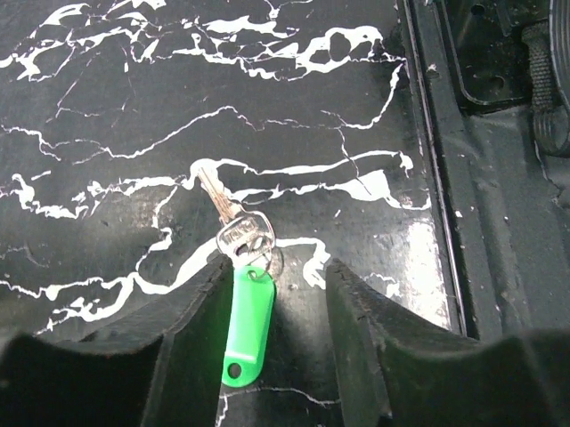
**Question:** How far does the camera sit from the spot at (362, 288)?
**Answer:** 0.11 m

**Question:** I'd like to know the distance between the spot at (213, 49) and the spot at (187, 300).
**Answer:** 0.16 m

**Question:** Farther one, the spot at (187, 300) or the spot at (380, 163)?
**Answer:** the spot at (380, 163)

